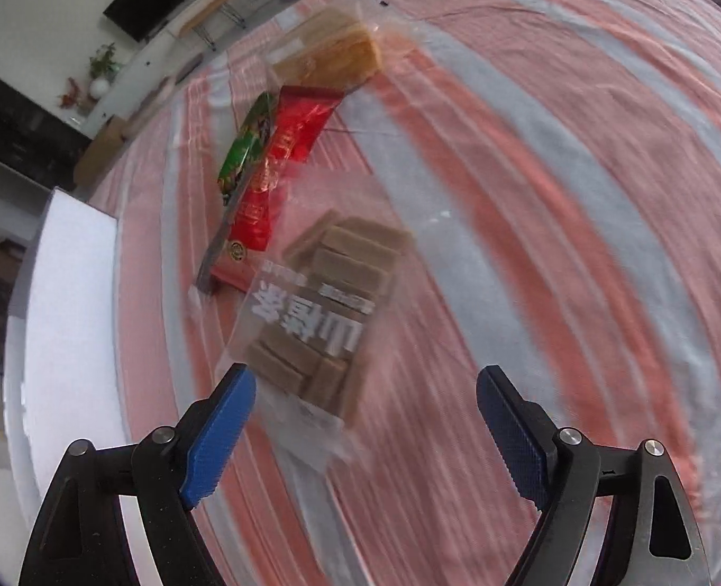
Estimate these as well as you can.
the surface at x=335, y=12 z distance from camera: 17.0 cm.
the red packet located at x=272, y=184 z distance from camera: 16.5 cm.
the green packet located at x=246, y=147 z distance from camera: 20.5 cm.
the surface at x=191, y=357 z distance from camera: 20.0 cm.
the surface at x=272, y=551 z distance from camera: 14.0 cm.
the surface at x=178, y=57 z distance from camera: 174.3 cm.
